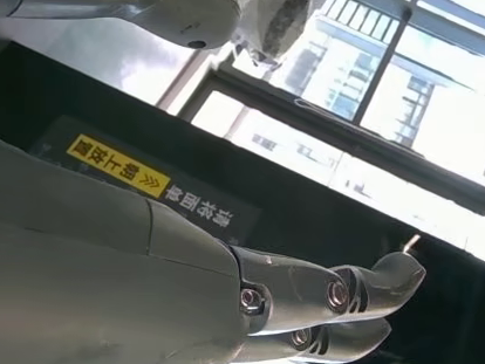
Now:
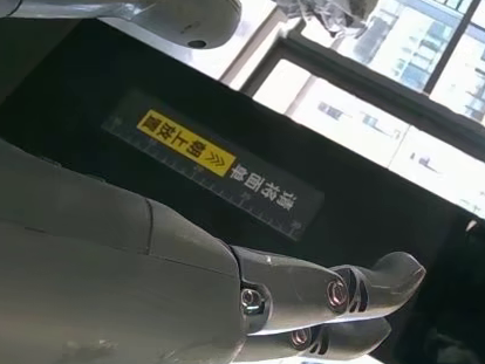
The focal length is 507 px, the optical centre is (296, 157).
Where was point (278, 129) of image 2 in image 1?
[217, 150]
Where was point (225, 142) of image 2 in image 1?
[160, 164]
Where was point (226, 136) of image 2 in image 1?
[162, 158]
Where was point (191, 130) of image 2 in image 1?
[124, 153]
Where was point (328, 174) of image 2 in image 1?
[268, 194]
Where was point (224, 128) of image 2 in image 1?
[160, 151]
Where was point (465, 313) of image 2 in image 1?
[408, 322]
